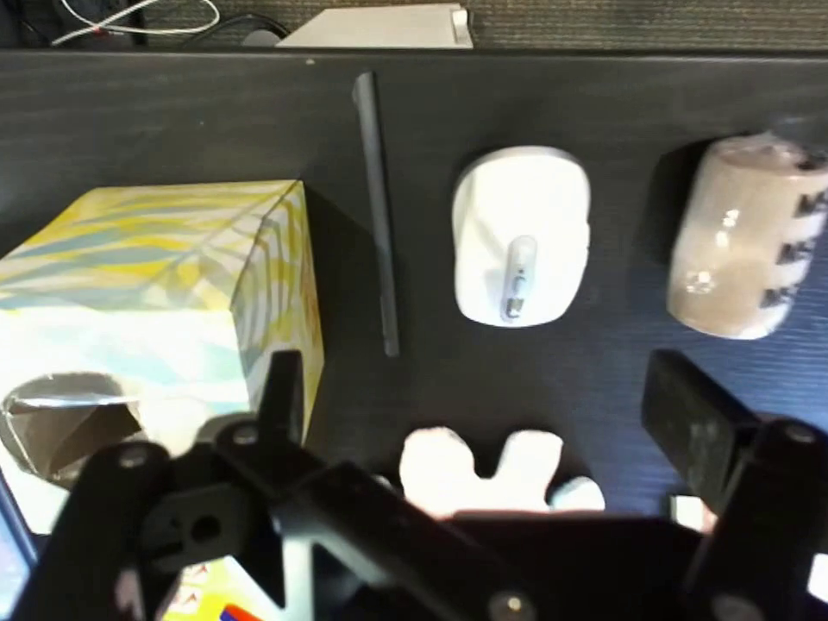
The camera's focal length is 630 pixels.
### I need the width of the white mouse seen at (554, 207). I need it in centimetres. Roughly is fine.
6

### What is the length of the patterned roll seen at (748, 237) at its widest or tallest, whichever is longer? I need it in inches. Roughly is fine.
3

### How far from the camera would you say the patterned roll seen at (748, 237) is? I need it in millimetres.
260

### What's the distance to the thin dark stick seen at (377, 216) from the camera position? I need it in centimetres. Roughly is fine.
31

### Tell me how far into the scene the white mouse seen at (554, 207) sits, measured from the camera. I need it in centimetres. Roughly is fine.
27

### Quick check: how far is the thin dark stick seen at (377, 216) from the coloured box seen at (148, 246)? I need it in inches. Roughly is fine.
4

